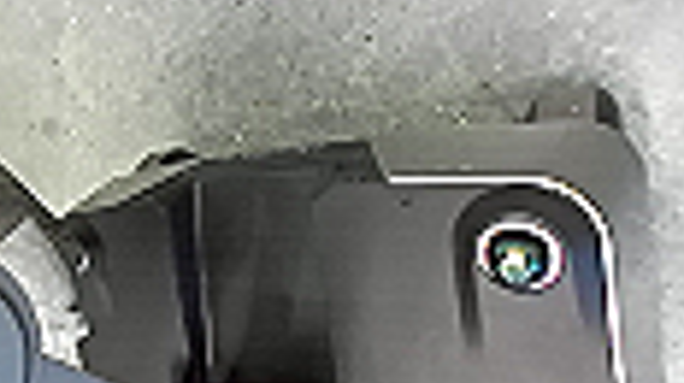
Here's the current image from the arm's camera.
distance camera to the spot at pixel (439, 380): 45 cm
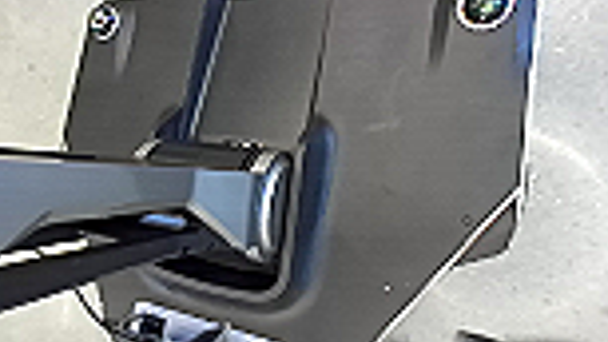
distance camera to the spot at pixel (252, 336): 41 cm
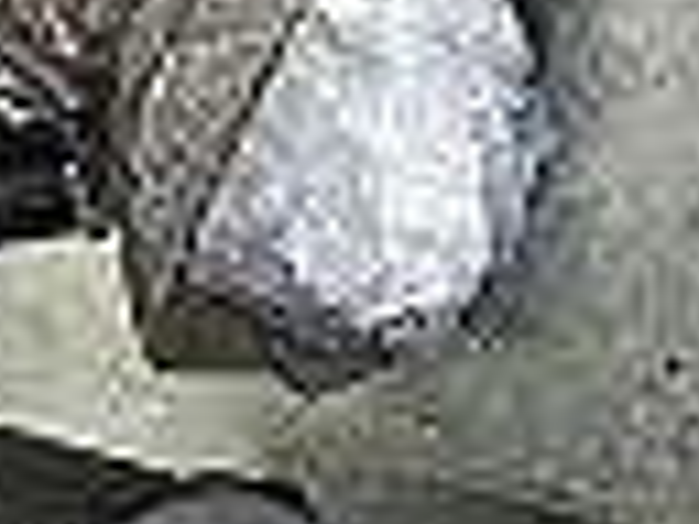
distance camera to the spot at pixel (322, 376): 51 cm
